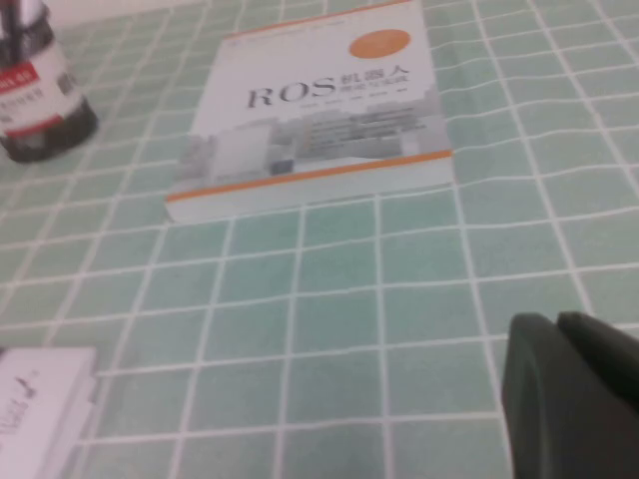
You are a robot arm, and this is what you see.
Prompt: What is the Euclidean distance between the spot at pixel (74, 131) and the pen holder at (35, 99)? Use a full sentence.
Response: The real-world distance between the spot at pixel (74, 131) and the pen holder at (35, 99) is approximately 0.042 meters.

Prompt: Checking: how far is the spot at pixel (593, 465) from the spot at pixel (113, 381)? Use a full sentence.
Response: A string stretched from the spot at pixel (593, 465) to the spot at pixel (113, 381) would measure 0.287 meters.

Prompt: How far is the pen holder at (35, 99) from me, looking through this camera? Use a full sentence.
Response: The distance from the camera to the pen holder at (35, 99) is 0.483 meters.

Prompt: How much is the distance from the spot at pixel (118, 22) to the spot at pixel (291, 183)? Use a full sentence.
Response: Measured point to point, the spot at pixel (118, 22) and the spot at pixel (291, 183) are 0.502 meters apart.

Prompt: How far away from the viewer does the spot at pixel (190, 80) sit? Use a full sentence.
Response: The spot at pixel (190, 80) has a depth from the camera of 0.579 meters.

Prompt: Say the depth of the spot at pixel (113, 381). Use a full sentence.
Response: The spot at pixel (113, 381) appears at a camera distance of 0.312 meters.

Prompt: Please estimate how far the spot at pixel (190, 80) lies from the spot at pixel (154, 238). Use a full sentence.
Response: The 3D distance between the spot at pixel (190, 80) and the spot at pixel (154, 238) comes to 0.236 meters.

